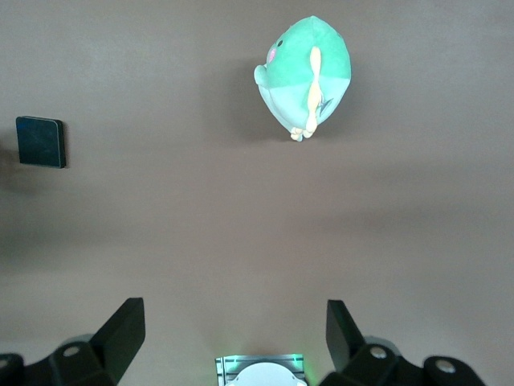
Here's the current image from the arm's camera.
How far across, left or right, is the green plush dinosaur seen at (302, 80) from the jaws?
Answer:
2.4 inches right
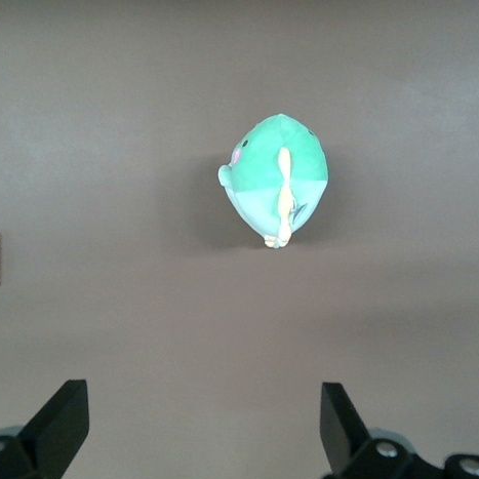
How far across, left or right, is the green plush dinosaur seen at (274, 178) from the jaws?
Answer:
2.1 inches right
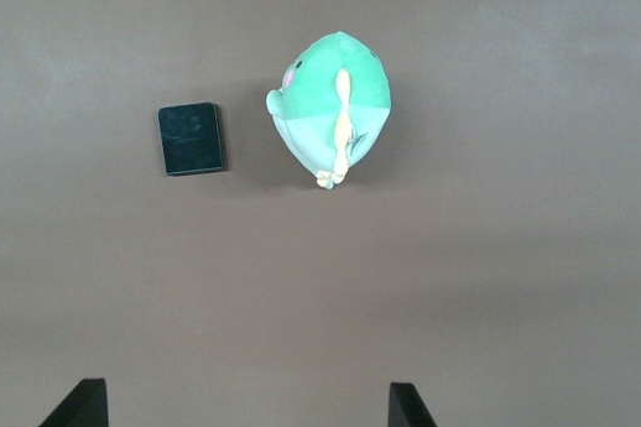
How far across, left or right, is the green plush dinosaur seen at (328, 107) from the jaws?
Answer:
2.1 inches right
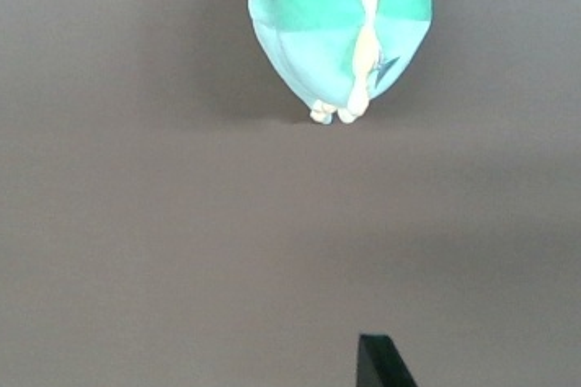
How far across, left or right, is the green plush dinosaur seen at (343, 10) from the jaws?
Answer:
3.5 inches right
